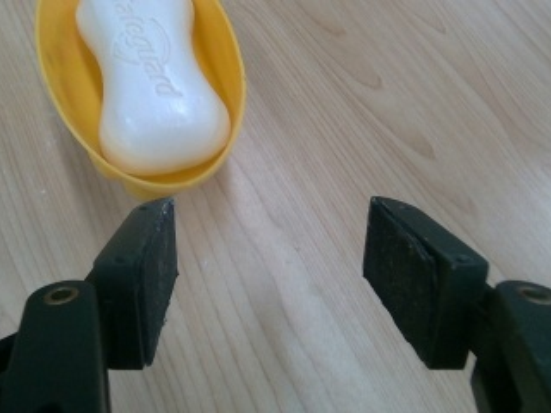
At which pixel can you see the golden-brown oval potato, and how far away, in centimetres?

No golden-brown oval potato in view, so I can't say.

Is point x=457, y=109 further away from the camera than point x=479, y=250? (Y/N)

Y

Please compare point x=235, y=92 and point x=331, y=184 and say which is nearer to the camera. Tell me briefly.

Point x=235, y=92 is in front.

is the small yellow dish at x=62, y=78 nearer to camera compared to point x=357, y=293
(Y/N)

Y

